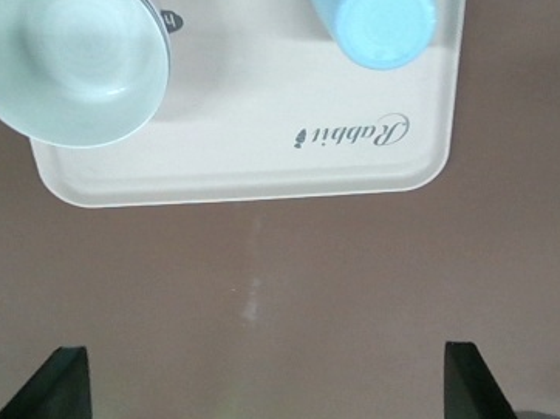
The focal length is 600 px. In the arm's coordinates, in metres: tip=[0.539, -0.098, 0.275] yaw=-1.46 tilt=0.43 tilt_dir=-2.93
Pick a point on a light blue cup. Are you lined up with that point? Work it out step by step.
Light blue cup: pixel (373, 2)
Spot straight below the gripper: (270, 17)
Error right in the image: about 0.057 m
Error up in the image: about 0.035 m
Image right, in the arm's axes = (cos(yaw), sin(yaw)) = (cos(-1.46), sin(-1.46)) = (0.111, -0.994)
Image up, in the arm's axes = (-sin(yaw), cos(yaw)) = (0.994, 0.111)
Move = error right * image right + error up * image up = 0.057 * (0.111, -0.994) + 0.035 * (0.994, 0.111) = (0.041, -0.053) m
Goal = tip + move = (0.539, -0.098) + (0.041, -0.053) = (0.580, -0.151) m
Length of the move = sqrt(0.041^2 + (-0.053)^2) = 0.067 m
Lined up (within 0.02 m)? 0.067 >= 0.02, so no
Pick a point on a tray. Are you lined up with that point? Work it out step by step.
Tray: pixel (269, 115)
Spot straight below the gripper: (270, 17)
Error right in the image: about -0.004 m
Error up in the image: about -0.075 m
Image right, in the arm's axes = (cos(yaw), sin(yaw)) = (cos(-1.46), sin(-1.46)) = (0.111, -0.994)
Image up, in the arm's axes = (-sin(yaw), cos(yaw)) = (0.994, 0.111)
Move = error right * image right + error up * image up = -0.004 * (0.111, -0.994) + (-0.075) * (0.994, 0.111) = (-0.075, -0.004) m
Goal = tip + move = (0.539, -0.098) + (-0.075, -0.004) = (0.464, -0.102) m
Length of the move = sqrt((-0.075)^2 + (-0.004)^2) = 0.075 m
Lined up (within 0.02 m)? 0.075 >= 0.02, so no
